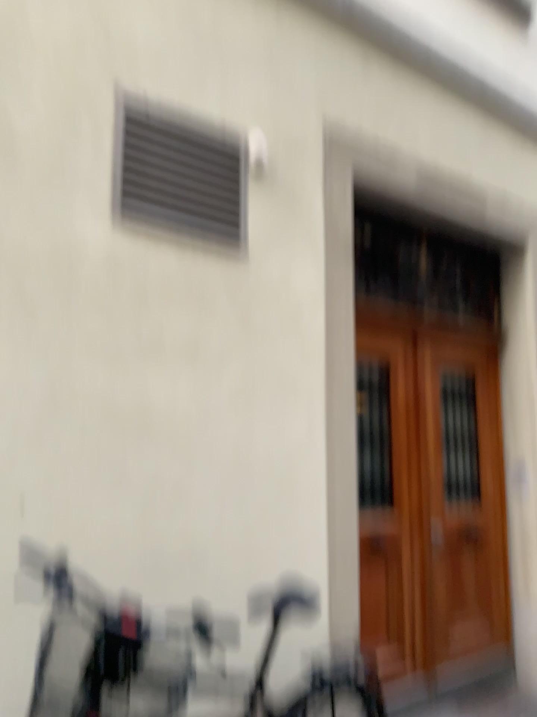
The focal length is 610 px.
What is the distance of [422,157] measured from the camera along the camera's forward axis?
336 centimetres

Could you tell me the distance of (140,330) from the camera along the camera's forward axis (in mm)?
2229

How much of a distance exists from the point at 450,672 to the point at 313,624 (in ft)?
4.71

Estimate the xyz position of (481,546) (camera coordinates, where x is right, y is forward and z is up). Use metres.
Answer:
(1.35, 3.87, -1.21)

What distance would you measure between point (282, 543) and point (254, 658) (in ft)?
1.46

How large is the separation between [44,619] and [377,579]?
7.13 feet

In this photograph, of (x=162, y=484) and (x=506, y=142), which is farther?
(x=506, y=142)

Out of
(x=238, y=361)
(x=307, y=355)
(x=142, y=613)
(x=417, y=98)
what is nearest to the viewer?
(x=142, y=613)

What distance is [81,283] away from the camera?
2.10m

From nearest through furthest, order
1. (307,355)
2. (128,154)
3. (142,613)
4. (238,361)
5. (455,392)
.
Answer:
(142,613) < (128,154) < (238,361) < (307,355) < (455,392)

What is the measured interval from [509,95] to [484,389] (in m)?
1.91

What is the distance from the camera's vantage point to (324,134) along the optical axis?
2.91m

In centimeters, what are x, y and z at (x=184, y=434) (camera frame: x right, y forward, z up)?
(-32, 231, -30)

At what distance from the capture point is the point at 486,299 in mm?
4387

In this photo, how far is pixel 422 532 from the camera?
3.50 metres

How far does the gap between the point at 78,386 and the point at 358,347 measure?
1770 millimetres

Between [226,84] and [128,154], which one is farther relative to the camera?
[226,84]

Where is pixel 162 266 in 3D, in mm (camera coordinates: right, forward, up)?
(-410, 2312, 345)

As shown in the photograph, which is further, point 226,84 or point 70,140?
point 226,84

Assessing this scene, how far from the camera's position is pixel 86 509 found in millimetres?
2047

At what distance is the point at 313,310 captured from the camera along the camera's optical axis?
109 inches

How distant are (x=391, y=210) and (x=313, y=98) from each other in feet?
2.86

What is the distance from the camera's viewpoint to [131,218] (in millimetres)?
2262
